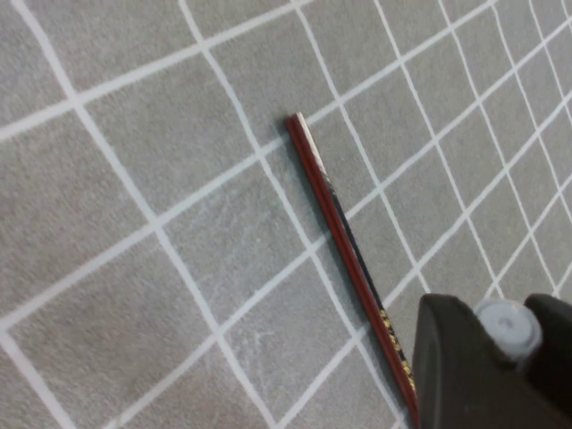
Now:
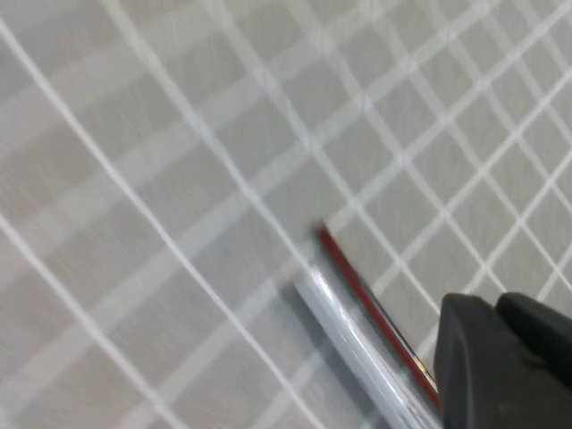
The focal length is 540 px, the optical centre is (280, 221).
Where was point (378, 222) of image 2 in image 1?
[363, 130]
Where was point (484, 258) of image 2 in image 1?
[467, 200]
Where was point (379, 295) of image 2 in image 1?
[353, 227]
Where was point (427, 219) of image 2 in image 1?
[416, 139]
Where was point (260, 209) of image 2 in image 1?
[215, 75]
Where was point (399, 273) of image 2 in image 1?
[377, 201]
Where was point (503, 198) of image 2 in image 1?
[494, 132]
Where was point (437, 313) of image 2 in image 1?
[411, 259]
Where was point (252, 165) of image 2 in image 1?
[211, 4]
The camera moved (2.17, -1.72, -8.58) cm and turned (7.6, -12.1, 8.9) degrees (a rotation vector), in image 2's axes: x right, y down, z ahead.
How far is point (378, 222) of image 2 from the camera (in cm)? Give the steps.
In image 1: (363, 130)
Lens distortion: small
Corrected for the turn = (363, 130) rotated by (-7.6, 12.1, -8.9) degrees = (472, 178)
Parallax in x = 472 − 378 = 94 px
Pixels from centre = 472 − 280 = 192 px
Depth = (focal length × move right − pixels from centre × move ahead) ÷ parallax = (540 × 2.17 − 192 × (-8.58)) ÷ 94 = (1171.8 − (-1647.36)) ÷ 94 = 2819.16 ÷ 94 = 30.0 cm
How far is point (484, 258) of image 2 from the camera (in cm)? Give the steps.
In image 1: (467, 200)
Lens distortion: small
Corrected for the turn = (467, 200) rotated by (-7.6, 12.1, -8.9) degrees = (606, 232)
Parallax in x = 606 − 484 = 122 px
Pixels from centre = 606 − 280 = 326 px
Depth = (focal length × move right − pixels from centre × move ahead) ÷ parallax = (540 × 2.17 − 326 × (-8.58)) ÷ 122 = (1171.8 − (-2797.08)) ÷ 122 = 3968.88 ÷ 122 = 32.5 cm
